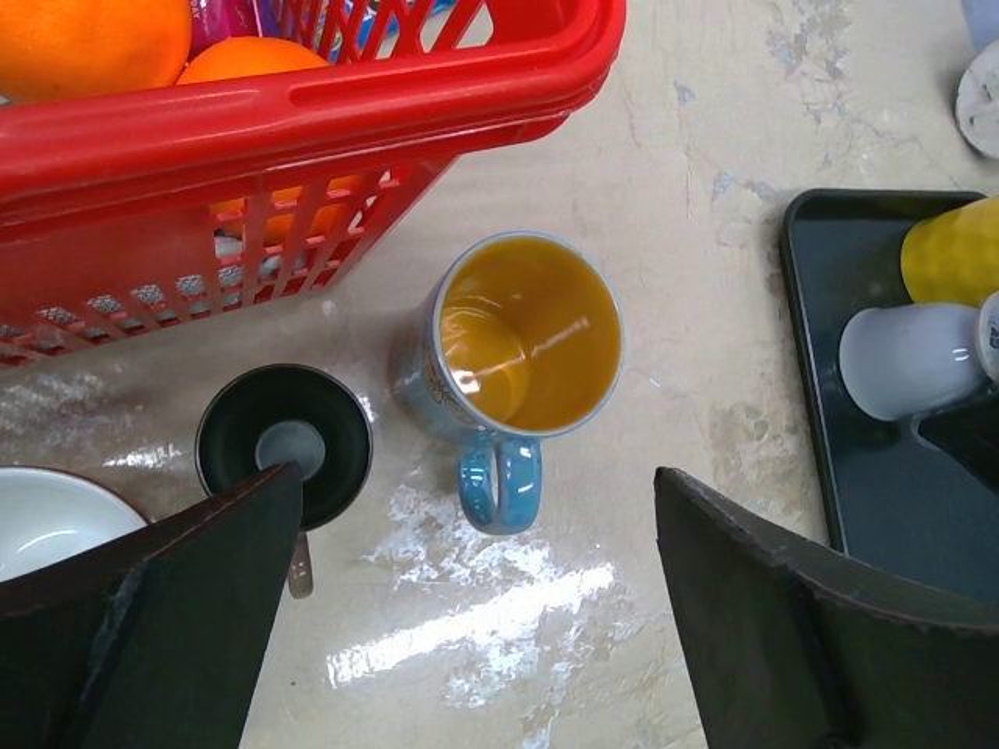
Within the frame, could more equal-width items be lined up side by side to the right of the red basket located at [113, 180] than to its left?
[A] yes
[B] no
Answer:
A
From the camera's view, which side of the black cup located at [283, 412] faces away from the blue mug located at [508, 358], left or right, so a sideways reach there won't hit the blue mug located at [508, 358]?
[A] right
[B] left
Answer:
B
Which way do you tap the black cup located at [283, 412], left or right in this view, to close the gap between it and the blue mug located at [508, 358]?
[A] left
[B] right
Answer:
B
